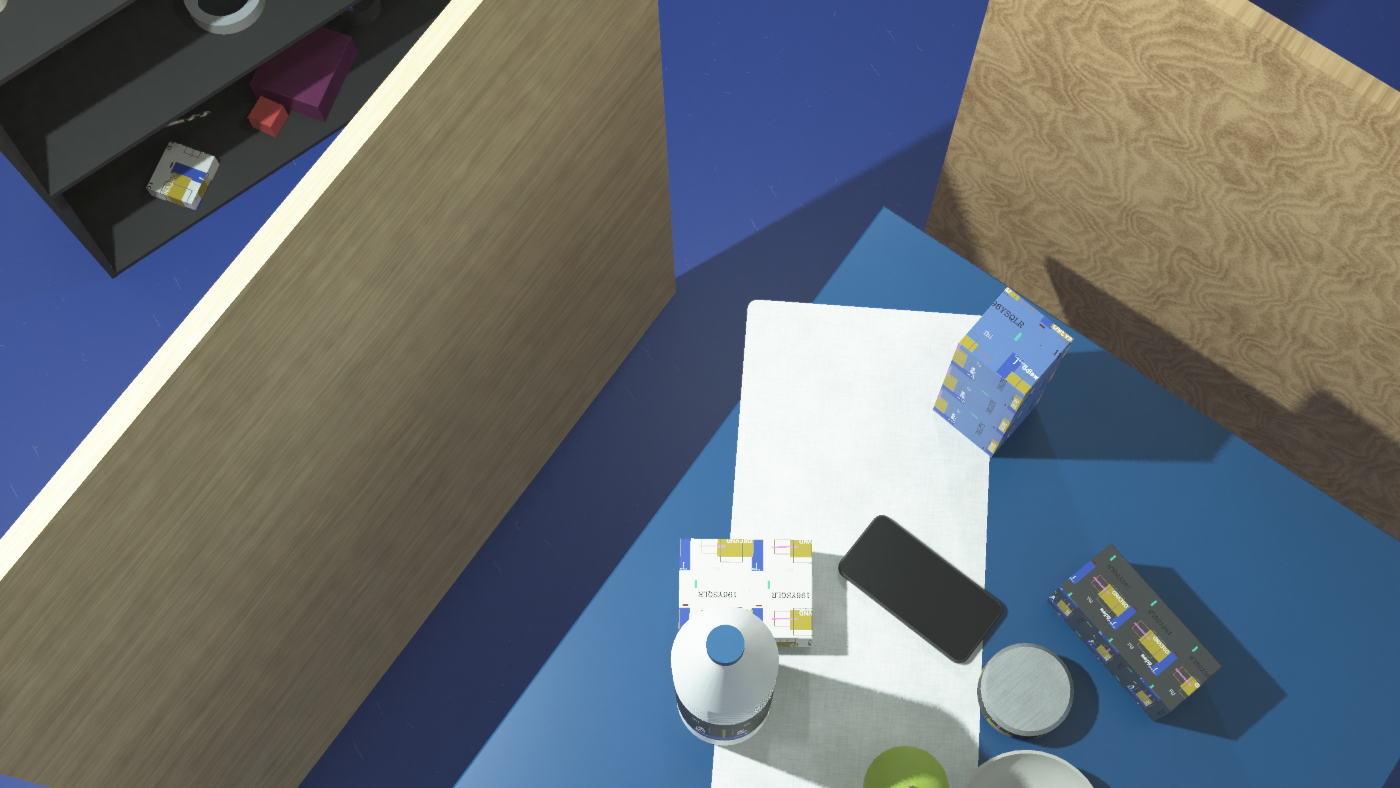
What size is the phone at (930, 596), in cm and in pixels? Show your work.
True size ≈ 14.8 cm
Endpoints: (857, 540), (983, 637)
Size in the image = √((983 − 857)² + (637 − 540)²) = 159 px
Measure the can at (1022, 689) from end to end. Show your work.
True size ≈ 8.5 cm
Endpoints: (991, 658), (1058, 725)
Size in the image = √((1058 − 991)² + (725 − 658)²) = 95 px
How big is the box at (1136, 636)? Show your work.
True size ≈ 14.6 cm
Endpoints: (1078, 570), (1188, 695)
Size in the image = √((1188 − 1078)² + (695 − 570)²) = 167 px
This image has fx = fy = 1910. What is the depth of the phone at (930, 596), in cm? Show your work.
Distance = focal length × true size / size in the image = 1910 × 14.8 / 159 = 177.8 cm
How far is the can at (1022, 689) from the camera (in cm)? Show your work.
Distance = focal length × true size / size in the image = 1910 × 8.5 / 95 = 170.9 cm
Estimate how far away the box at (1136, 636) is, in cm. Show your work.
Distance = focal length × true size / size in the image = 1910 × 14.6 / 167 = 167.0 cm
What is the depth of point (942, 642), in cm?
178.5
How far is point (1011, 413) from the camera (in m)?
1.70
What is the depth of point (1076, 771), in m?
1.72
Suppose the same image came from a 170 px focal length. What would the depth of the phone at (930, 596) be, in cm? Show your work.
Distance = focal length × true size / size in the image = 170 × 14.8 / 159 = 15.8 cm
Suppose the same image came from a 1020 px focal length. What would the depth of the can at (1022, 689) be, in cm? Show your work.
Distance = focal length × true size / size in the image = 1020 × 8.5 / 95 = 91.3 cm
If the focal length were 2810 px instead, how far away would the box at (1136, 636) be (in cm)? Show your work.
Distance = focal length × true size / size in the image = 2810 × 14.6 / 167 = 245.7 cm
